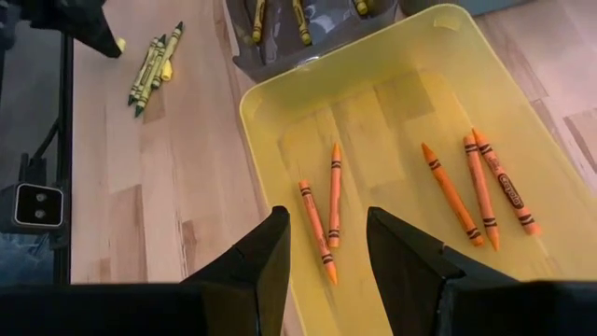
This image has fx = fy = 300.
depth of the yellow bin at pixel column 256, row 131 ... 10.3in
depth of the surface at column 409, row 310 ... 2.9in
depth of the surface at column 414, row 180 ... 10.2in
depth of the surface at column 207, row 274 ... 2.4in
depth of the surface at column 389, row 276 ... 3.3in
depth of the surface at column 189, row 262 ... 11.5in
